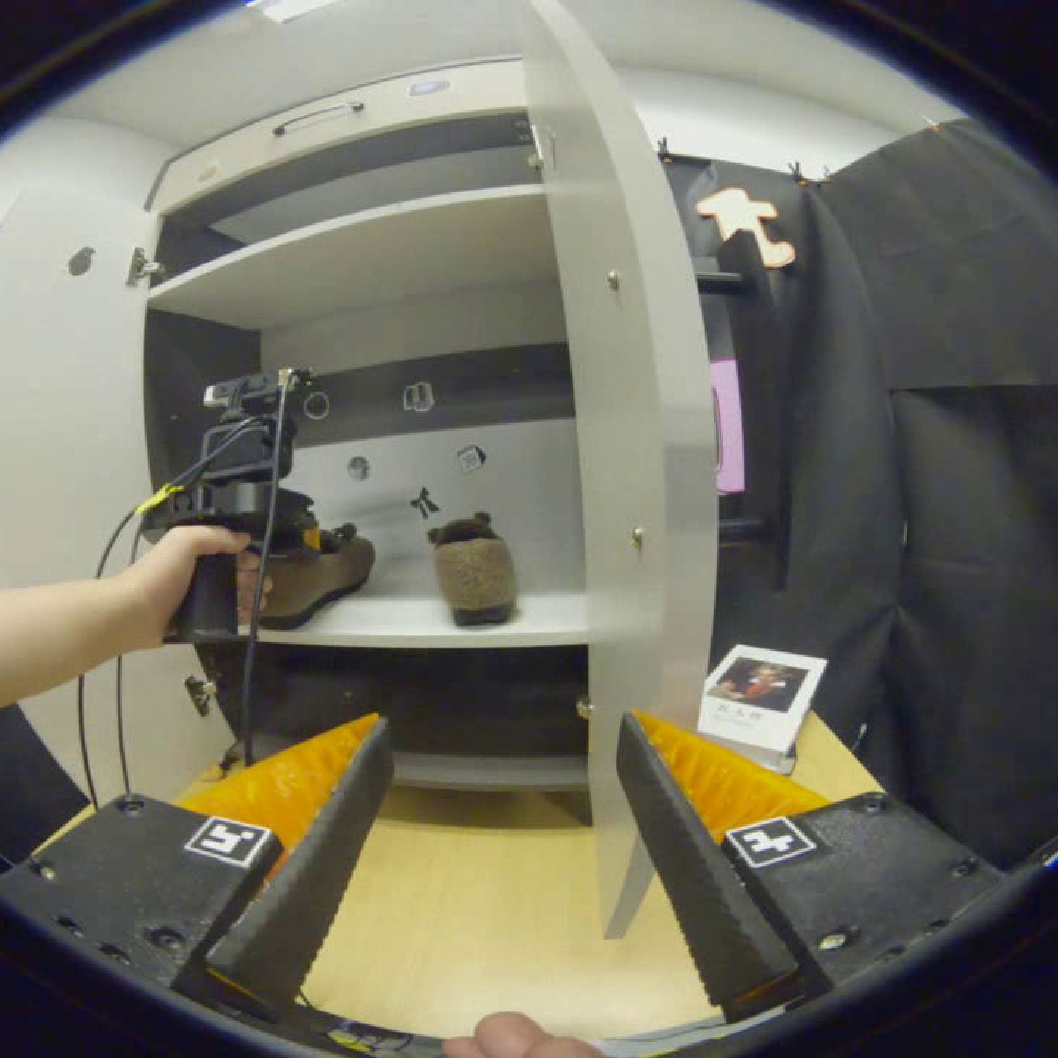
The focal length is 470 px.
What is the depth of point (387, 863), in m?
0.42
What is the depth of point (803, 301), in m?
0.67
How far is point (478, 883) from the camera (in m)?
0.39
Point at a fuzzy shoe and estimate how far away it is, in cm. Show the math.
Position in the image: (469, 548)
Endpoints: (440, 581), (510, 561)
Apparent size = √((510 - 440)² + (581 - 561)²) = 73 px
Actual size ≈ 6.9 cm
Depth = focal length · actual size / apparent size = 470 · 6.9 / 73 = 44.4 cm
